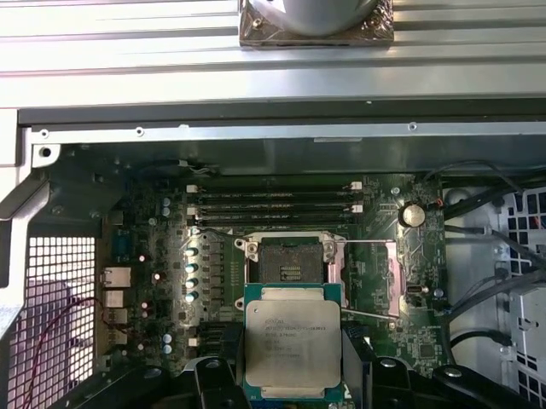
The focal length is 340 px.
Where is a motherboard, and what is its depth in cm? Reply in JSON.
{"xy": [194, 240], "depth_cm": 31.6}
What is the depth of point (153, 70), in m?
0.347
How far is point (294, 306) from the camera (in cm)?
15.4
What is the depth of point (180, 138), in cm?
17.2
